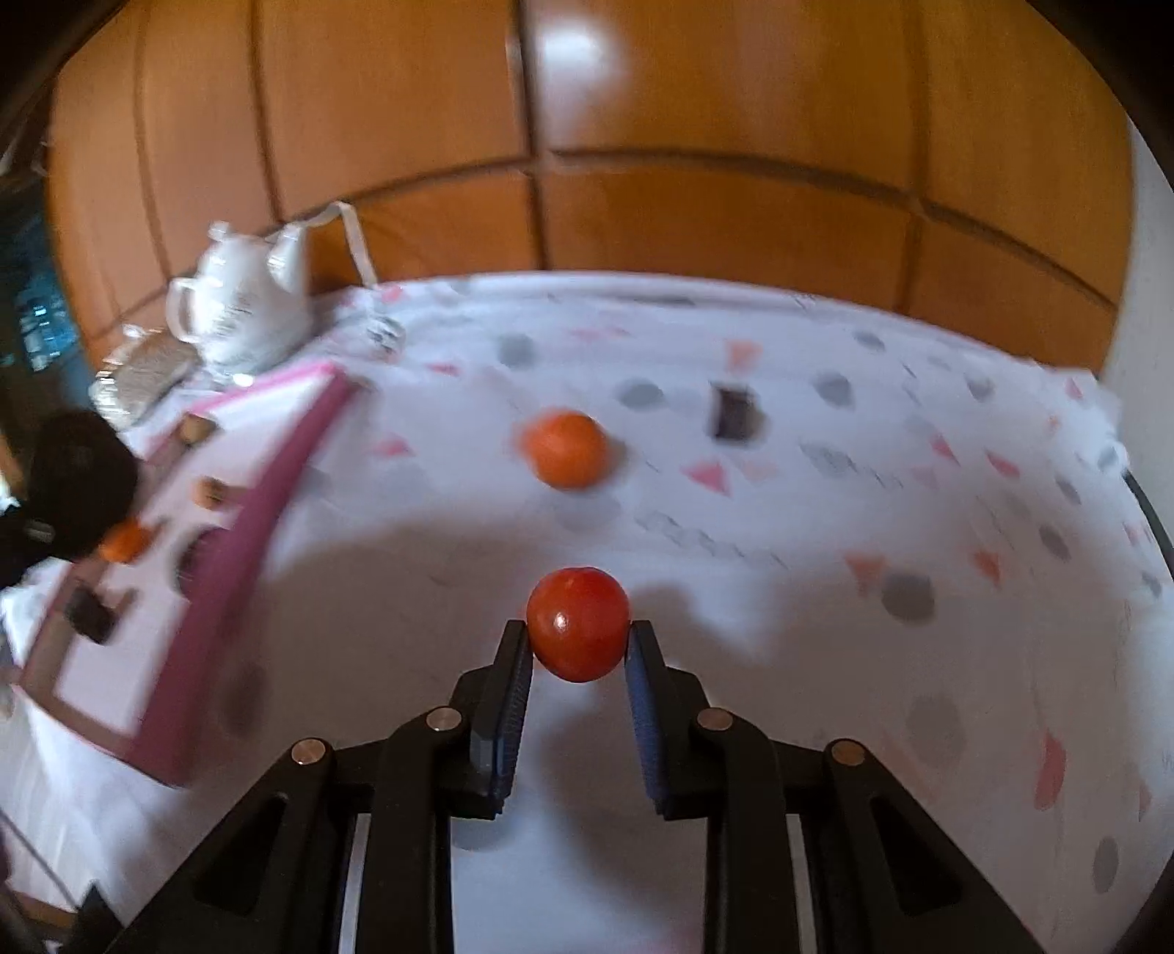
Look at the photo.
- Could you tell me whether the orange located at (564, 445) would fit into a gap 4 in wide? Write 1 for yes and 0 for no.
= 1
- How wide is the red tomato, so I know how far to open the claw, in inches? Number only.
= 1.1
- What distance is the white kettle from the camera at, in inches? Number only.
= 14.0
